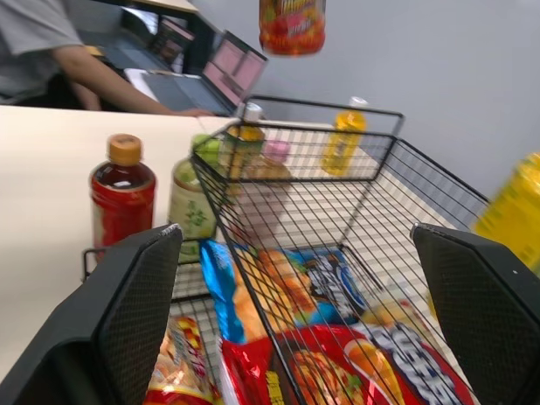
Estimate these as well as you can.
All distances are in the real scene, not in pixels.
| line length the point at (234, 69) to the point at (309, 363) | 1118 millimetres. |
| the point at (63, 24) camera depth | 922 millimetres. |
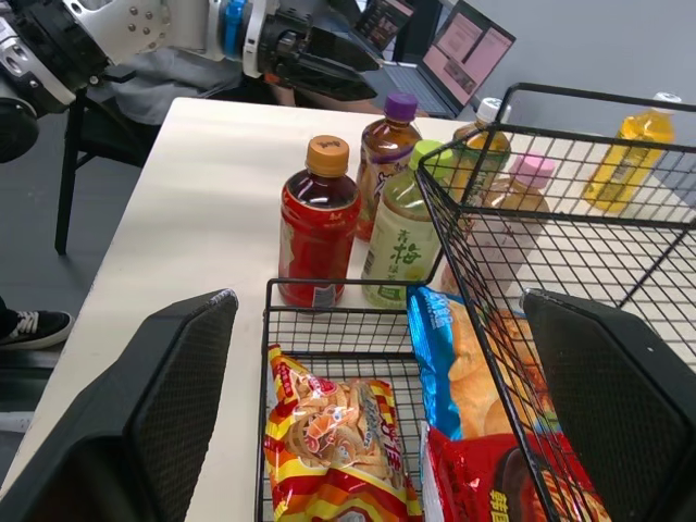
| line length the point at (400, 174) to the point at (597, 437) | 283 millimetres. |
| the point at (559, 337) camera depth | 88 millimetres. |
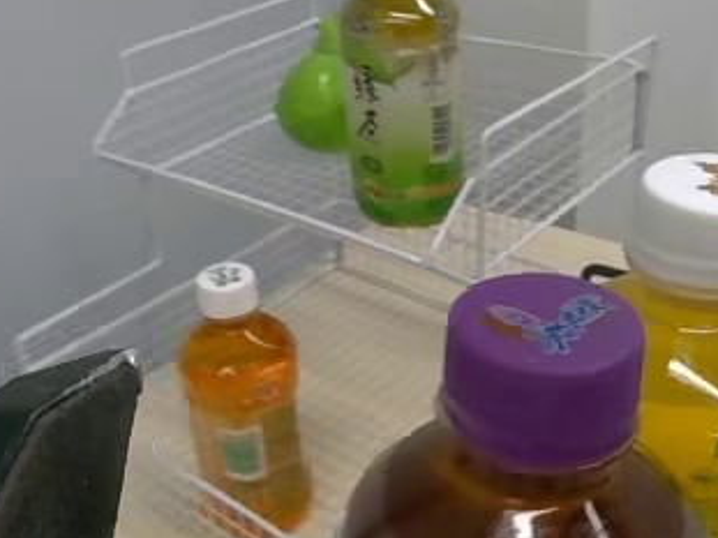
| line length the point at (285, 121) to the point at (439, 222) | 148 millimetres. |
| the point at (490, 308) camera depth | 141 millimetres. |
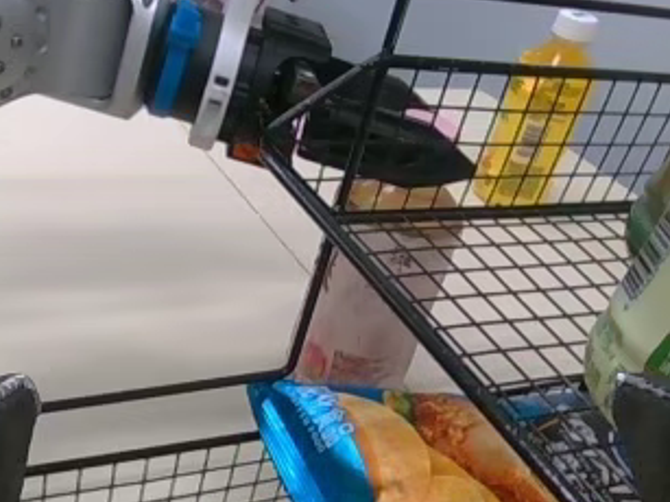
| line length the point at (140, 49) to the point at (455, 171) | 138 millimetres. |
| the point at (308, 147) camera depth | 341 millimetres. |
